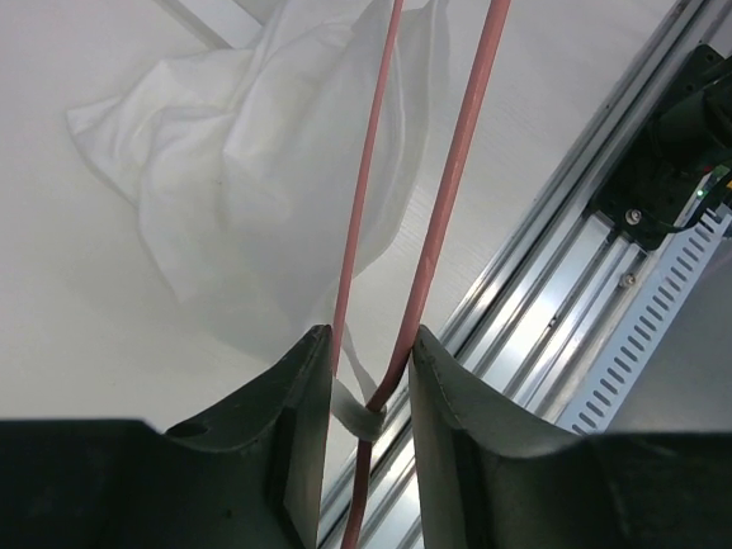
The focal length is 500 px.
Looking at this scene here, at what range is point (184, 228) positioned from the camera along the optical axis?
362 mm

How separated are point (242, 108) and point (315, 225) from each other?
0.096m

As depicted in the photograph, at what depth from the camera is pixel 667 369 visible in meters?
0.414

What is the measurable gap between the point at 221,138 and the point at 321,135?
2.81 inches

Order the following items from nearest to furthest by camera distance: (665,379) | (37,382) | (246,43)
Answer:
(37,382)
(246,43)
(665,379)

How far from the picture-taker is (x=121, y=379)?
34.8 centimetres

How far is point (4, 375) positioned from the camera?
1.101ft

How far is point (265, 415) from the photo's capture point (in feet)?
0.264

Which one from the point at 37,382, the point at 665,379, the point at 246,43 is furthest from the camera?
the point at 665,379

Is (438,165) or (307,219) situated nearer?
(307,219)

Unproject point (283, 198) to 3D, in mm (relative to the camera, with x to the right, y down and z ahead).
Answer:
(-61, -57, 368)

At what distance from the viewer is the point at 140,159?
1.155ft

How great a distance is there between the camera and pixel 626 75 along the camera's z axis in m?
0.445

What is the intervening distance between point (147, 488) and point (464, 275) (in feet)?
1.229

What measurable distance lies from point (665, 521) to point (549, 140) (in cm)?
43.9

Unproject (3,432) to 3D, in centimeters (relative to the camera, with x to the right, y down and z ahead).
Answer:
(-2.5, 1.1, 3.4)

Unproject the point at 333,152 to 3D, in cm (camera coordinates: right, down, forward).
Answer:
(-2.5, -9.0, 36.7)

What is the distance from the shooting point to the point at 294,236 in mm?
369

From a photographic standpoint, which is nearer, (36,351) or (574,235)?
(36,351)

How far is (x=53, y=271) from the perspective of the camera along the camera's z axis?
348 mm

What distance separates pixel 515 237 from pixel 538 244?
21 mm

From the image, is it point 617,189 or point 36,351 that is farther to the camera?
point 617,189

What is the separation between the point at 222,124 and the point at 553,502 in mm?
350
